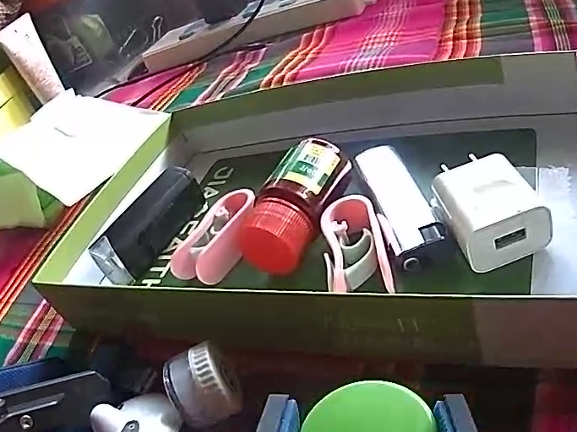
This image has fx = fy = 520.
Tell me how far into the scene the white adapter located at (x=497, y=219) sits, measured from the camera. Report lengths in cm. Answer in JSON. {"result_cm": 17.2}
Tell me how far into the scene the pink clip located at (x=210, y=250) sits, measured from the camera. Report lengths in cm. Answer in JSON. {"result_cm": 21.7}
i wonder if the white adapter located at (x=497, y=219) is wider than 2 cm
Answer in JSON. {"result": true}
